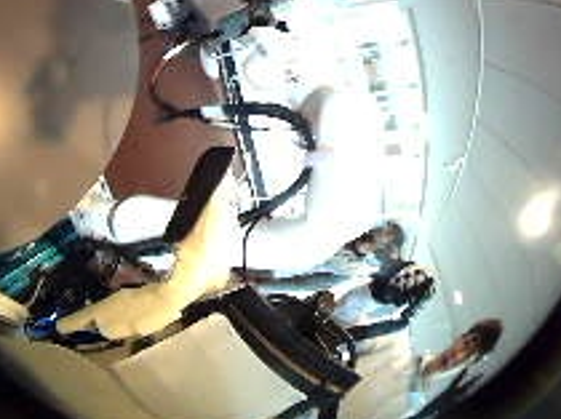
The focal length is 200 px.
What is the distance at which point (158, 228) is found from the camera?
33.2 cm

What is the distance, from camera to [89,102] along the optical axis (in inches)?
11.59

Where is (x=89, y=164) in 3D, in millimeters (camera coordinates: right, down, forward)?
(-418, -44, 340)

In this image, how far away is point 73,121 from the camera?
10.72 inches

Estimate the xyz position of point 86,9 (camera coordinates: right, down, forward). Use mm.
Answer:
(-475, -392, 169)

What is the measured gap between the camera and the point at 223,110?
0.880 feet

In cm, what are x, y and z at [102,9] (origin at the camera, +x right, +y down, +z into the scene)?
(-47.0, -43.5, 20.6)

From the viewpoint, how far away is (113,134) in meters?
0.387

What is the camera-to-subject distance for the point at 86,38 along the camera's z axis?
0.215 metres

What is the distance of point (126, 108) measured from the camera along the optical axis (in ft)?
1.333

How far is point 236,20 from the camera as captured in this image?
0.370 feet

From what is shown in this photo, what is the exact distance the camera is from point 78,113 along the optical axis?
0.278 meters
